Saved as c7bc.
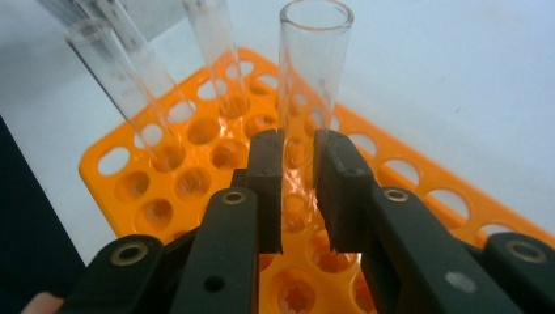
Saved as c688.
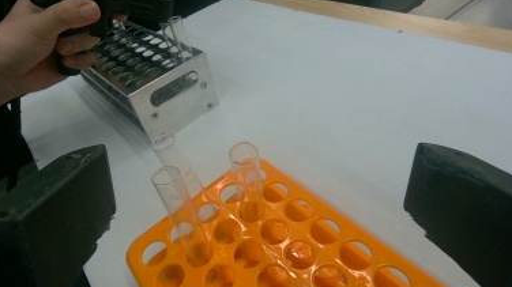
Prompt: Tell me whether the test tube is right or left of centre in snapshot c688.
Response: left

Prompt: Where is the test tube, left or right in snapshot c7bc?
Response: left

